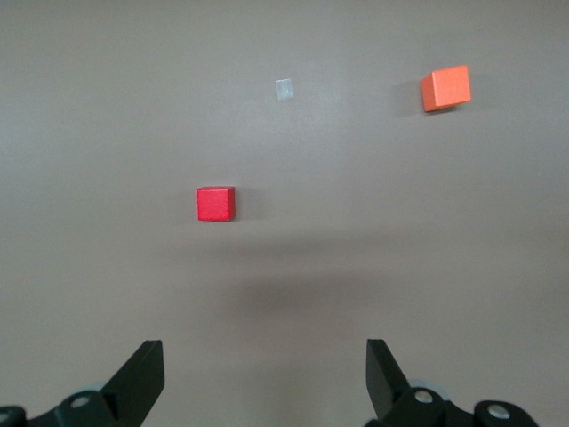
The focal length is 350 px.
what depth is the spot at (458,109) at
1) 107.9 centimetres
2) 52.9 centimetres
2)
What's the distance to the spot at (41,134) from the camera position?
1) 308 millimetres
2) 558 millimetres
2)
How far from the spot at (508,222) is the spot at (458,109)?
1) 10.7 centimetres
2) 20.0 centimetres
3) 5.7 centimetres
2)
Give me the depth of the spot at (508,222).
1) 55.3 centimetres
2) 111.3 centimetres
1)
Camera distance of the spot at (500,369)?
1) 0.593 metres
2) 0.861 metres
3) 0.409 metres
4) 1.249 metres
1)
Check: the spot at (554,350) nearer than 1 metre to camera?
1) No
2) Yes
2)
